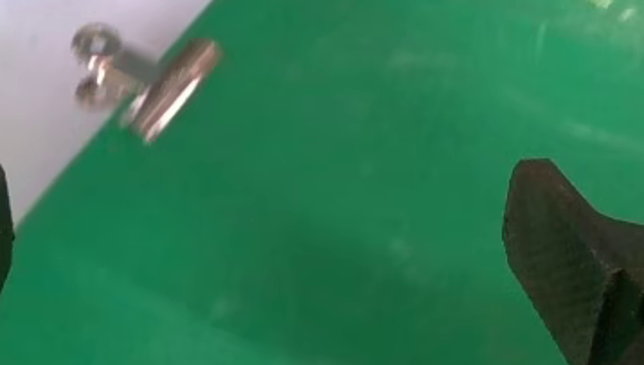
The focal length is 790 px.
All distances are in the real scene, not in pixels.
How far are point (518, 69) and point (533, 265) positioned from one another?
0.296 metres

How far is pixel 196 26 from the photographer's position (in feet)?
1.344

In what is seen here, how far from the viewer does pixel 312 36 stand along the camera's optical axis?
0.421m

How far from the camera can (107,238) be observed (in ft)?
1.036

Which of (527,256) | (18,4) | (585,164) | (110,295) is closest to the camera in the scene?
(527,256)

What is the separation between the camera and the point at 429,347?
31.5 cm

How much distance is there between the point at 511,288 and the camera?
0.341 metres

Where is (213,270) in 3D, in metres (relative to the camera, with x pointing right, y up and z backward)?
(-0.045, -0.036, -0.318)

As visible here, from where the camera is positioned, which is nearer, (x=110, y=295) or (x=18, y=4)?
(x=110, y=295)

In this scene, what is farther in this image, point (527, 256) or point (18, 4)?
point (18, 4)

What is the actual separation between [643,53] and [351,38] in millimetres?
165

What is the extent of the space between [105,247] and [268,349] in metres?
0.078

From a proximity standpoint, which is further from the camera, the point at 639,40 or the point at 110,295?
the point at 639,40

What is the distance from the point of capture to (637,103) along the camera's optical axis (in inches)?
17.07

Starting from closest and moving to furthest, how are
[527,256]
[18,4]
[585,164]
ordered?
1. [527,256]
2. [585,164]
3. [18,4]

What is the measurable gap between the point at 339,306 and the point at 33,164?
23.1 cm

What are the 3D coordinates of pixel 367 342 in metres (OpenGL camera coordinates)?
(0.016, -0.061, -0.311)

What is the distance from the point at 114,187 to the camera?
1.092 feet

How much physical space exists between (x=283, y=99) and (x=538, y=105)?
0.433ft

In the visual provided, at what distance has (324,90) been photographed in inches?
15.57

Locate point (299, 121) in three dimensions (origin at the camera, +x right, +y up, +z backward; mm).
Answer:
(-12, 30, -379)

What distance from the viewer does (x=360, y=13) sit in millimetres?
441

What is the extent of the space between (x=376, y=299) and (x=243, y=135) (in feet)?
0.326
